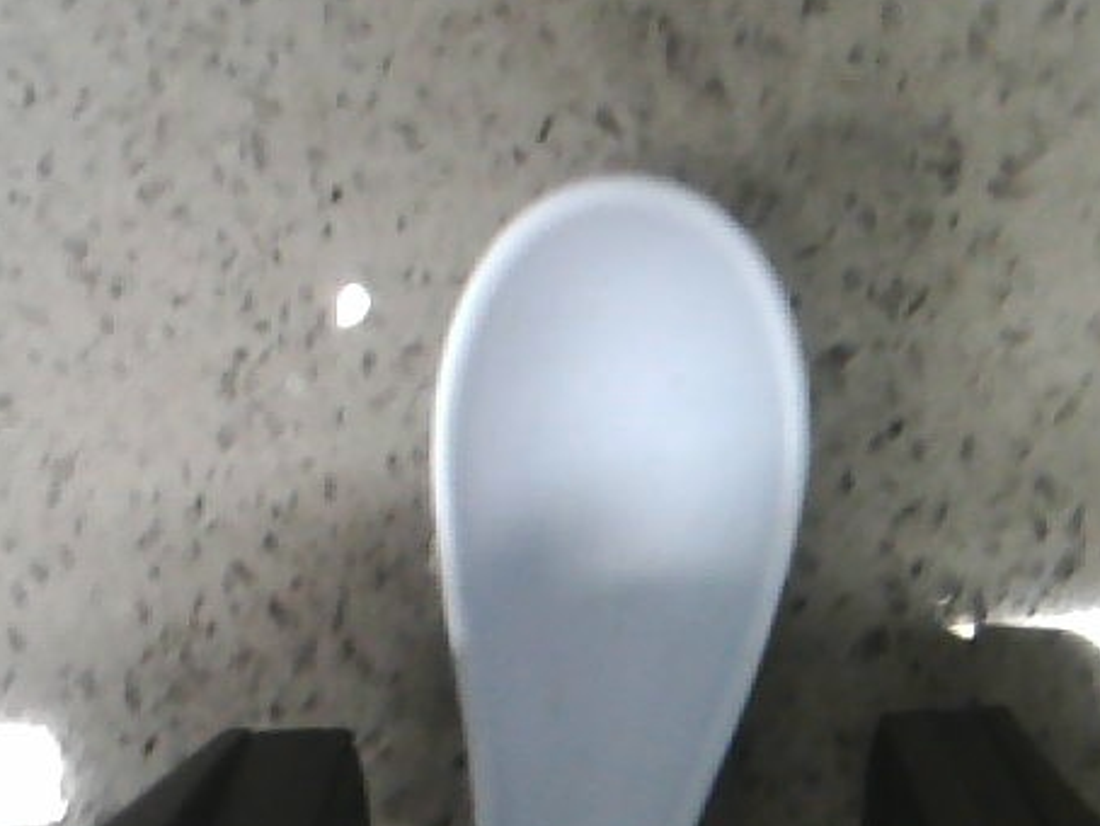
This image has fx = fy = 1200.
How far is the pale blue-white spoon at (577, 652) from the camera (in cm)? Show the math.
Real size ≈ 3.1 cm
Edge pixels: (451, 652), (764, 652)
Size in pixels = 764 - 451 = 313 px
Distance from the camera = focal length · real size / size in pixels = 1200 · 3.1 / 313 = 11.9 cm
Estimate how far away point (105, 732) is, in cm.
13.9
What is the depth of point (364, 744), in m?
0.13
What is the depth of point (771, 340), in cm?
11.4
